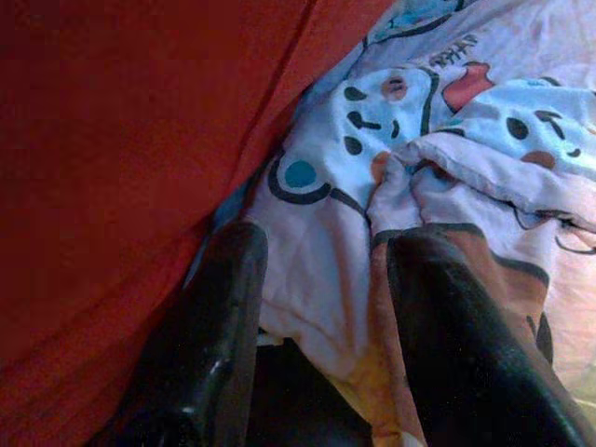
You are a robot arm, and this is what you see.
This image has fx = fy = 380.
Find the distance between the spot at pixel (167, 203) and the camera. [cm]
17.2 cm
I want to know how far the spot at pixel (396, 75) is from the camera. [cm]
37.0 cm
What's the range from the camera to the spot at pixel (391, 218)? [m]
0.301 m
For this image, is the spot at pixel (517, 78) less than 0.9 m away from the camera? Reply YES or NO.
YES
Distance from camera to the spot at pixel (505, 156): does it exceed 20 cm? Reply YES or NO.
YES
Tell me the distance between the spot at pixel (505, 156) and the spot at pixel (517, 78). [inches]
5.1 in
